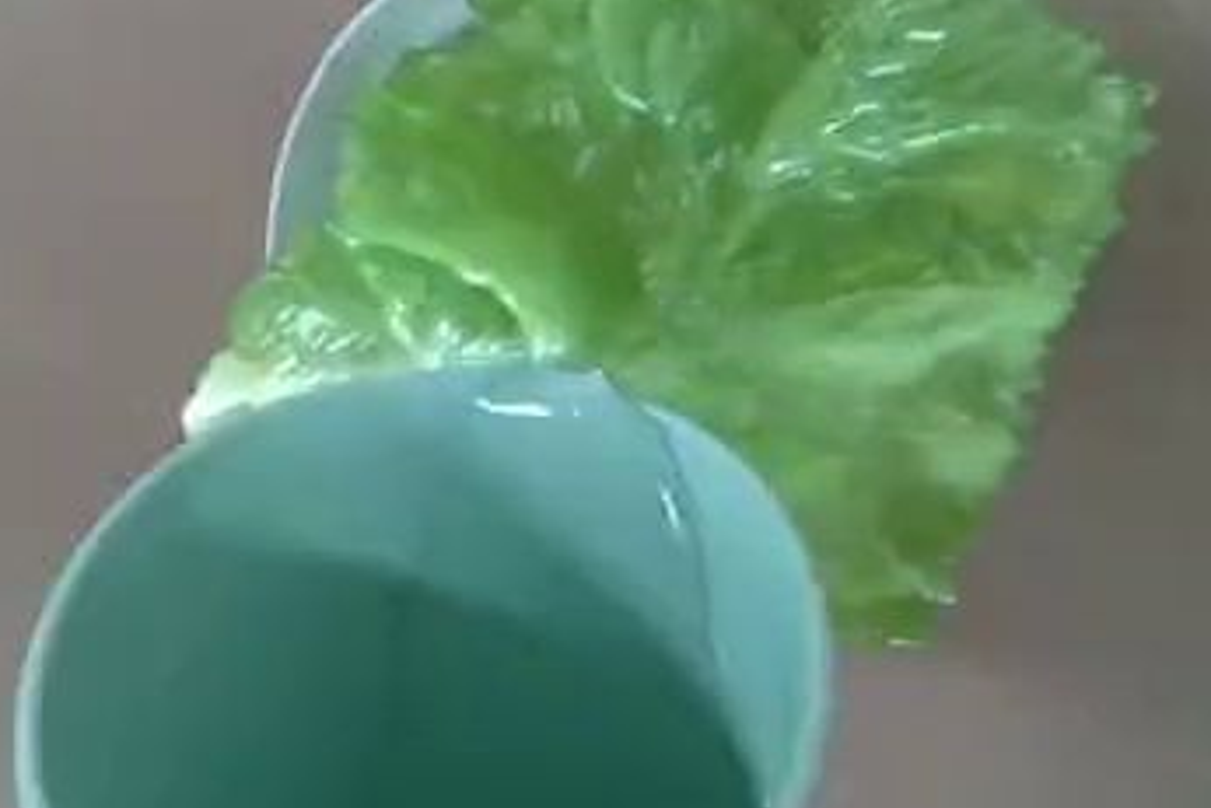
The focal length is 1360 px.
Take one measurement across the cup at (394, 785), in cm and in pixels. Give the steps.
Actual size ≈ 6.3 cm
Opposite edges: (19, 785), (813, 785)
Size in pixels = 813 - 19 = 794 px
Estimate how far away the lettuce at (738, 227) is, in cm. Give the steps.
Actual size ≈ 10.9 cm
Opposite edges: (390, 77), (1046, 360)
Size in pixels = √((1046 - 390)² + (360 - 77)²) = 714 px
Depth = focal length · actual size / size in pixels = 1360 · 10.9 / 714 = 20.8 cm
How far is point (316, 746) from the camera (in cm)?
15.3
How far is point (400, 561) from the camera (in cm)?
14.6
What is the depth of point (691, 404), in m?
0.205
